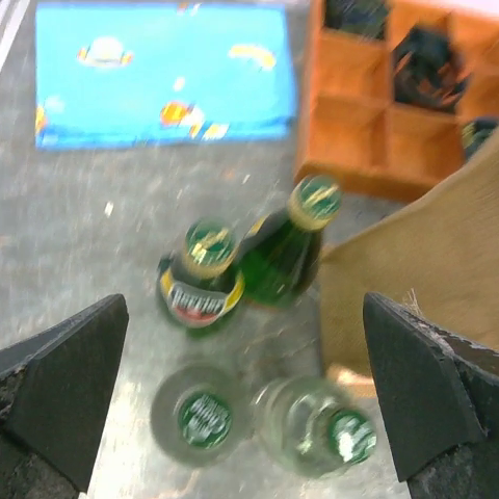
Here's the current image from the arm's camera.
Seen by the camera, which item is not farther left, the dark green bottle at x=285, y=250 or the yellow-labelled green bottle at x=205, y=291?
The dark green bottle

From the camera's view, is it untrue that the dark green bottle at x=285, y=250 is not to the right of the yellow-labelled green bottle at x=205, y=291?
Yes

